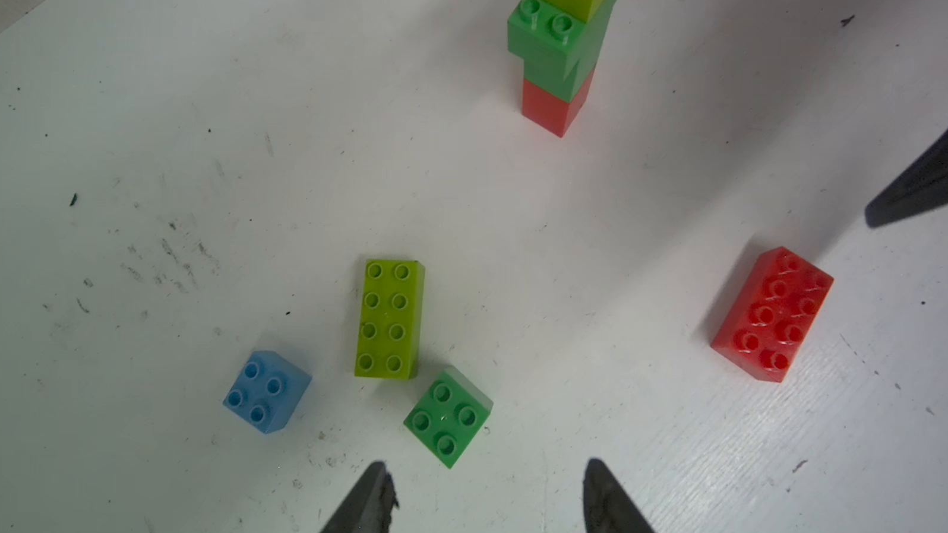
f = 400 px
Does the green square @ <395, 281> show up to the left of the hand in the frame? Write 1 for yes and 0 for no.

1

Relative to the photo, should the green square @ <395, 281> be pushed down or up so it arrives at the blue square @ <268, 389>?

down

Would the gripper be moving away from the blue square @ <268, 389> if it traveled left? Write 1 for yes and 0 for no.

0

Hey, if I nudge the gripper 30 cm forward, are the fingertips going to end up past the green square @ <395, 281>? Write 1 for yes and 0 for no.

1

